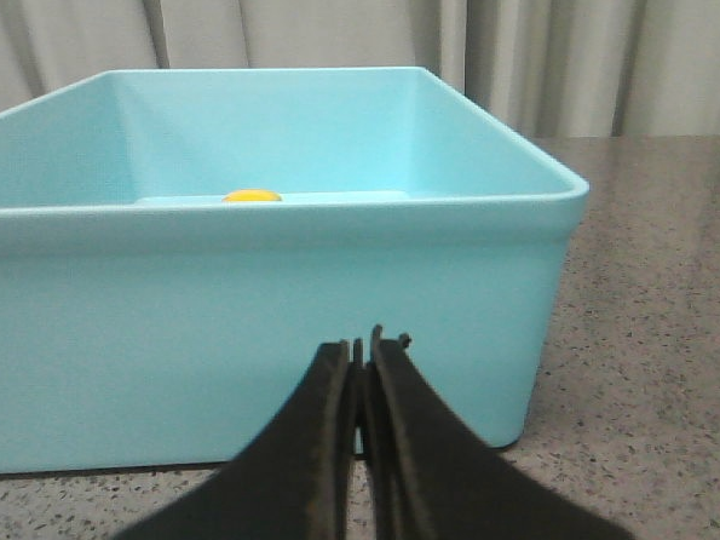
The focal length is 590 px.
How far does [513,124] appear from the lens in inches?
27.26

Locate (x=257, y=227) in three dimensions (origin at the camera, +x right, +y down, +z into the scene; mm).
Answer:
(-30, -13, 172)

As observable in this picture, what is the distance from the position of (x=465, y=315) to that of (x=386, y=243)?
0.038 m

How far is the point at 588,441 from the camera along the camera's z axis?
231mm

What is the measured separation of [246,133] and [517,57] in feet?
1.148

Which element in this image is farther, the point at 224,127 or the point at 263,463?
the point at 224,127

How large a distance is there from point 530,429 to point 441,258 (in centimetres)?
9.6

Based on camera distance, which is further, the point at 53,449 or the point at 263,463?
the point at 53,449

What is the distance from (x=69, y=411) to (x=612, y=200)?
0.426 metres

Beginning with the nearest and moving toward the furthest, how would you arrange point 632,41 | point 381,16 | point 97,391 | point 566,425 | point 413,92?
point 97,391
point 566,425
point 413,92
point 381,16
point 632,41

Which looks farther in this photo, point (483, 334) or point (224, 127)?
point (224, 127)

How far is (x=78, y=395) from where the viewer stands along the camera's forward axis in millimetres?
198

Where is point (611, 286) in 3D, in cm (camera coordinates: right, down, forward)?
(14.4, 0.9, 34.3)

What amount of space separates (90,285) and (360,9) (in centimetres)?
52.4

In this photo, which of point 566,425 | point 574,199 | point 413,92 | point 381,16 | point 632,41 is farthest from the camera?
point 632,41

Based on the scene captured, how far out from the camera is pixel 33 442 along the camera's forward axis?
0.682 ft

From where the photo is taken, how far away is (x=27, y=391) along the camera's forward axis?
0.196m

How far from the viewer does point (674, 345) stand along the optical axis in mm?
289

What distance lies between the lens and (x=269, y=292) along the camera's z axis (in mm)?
184

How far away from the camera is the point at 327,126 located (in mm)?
466

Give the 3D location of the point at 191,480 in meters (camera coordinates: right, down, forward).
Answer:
(-0.059, 0.074, 0.214)

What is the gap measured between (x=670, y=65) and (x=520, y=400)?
598 mm

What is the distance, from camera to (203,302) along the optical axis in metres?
0.184
